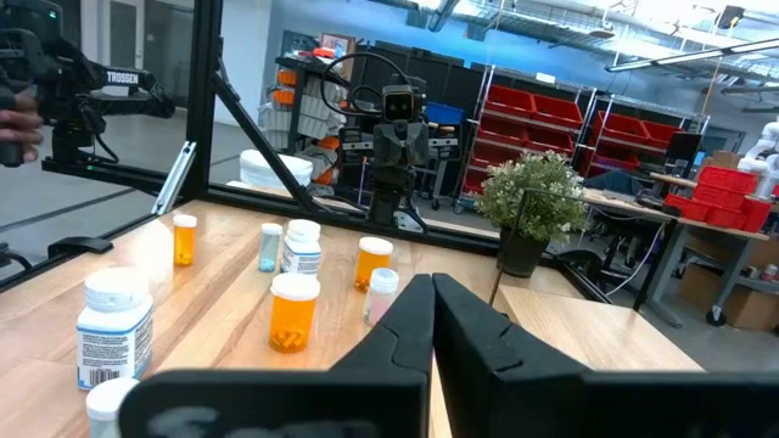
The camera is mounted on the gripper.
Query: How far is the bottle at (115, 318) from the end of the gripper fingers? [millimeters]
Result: It's 276 millimeters.
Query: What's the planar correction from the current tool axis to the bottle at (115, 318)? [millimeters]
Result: The alignment correction needed for the bottle at (115, 318) in the gripper frame is 210 millimeters to the left and 109 millimeters down.
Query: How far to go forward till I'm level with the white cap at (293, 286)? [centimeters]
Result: That'd be 23.0 centimeters.
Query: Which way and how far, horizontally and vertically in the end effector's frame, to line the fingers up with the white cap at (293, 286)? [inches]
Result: The gripper should go 4.1 inches to the left and 5.3 inches down.
